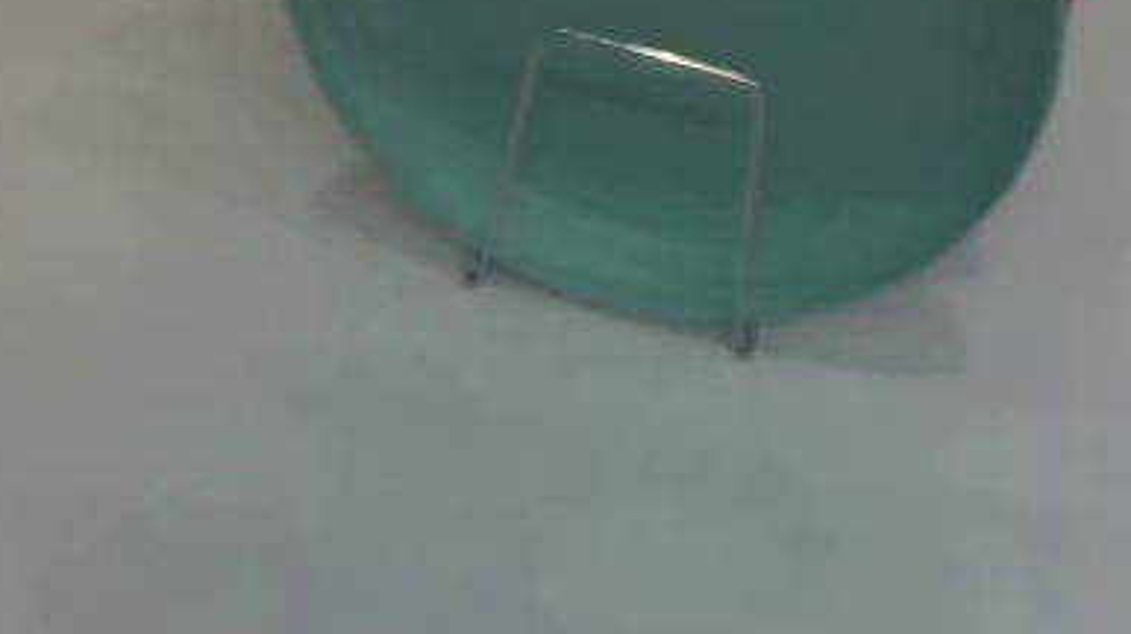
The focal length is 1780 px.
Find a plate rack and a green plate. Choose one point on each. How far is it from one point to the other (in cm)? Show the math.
Plate rack: at (756, 192), depth ≈ 53.0 cm
Green plate: at (683, 39), depth ≈ 51.0 cm
Offset in the image plane ≈ 4.6 cm
Depth offset = 53.0 − 51.0 = 2.0 cm
Distance = √(offset in the image plane² + depth offset²) = √(4.6² + 2.0²) = 5.0 cm
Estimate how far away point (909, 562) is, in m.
0.503
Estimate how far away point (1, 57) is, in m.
0.570
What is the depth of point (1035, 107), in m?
0.472
